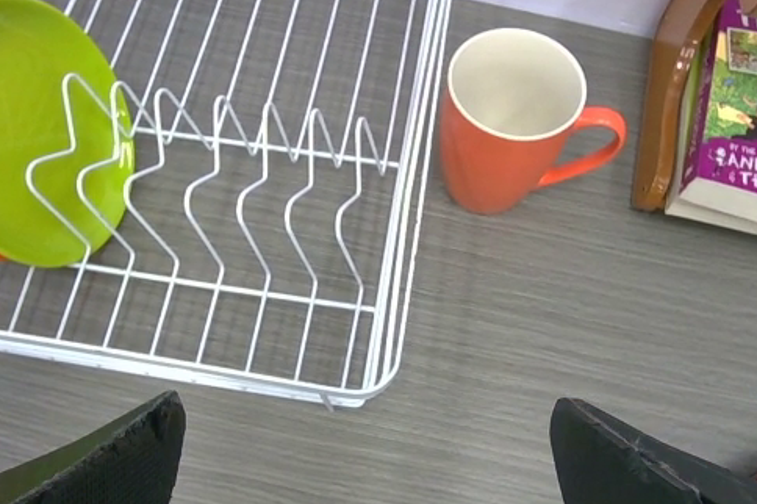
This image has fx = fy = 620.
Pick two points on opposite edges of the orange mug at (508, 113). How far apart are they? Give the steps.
Physical size ~ 9.3 cm
Opposite edges: (440, 146), (584, 78)
Size in pixels = sqrt((584 - 440)**2 + (146 - 78)**2) = 159 px
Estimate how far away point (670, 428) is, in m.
0.393
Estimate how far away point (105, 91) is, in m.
0.397
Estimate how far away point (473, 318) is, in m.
0.412
